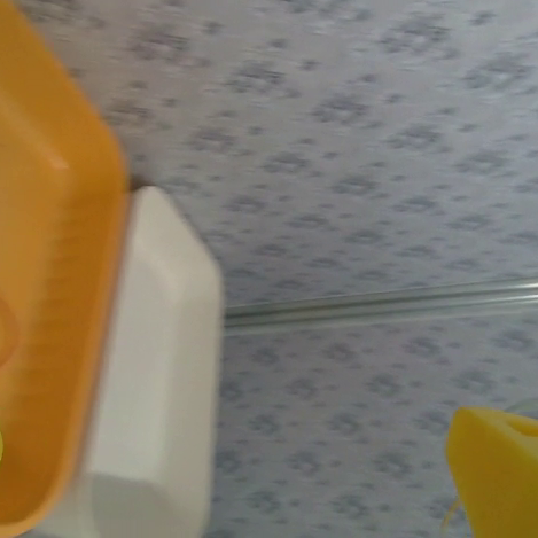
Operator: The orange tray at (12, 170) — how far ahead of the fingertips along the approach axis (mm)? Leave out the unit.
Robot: 333
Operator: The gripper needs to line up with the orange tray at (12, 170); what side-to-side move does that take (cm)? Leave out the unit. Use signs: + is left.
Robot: 19.0
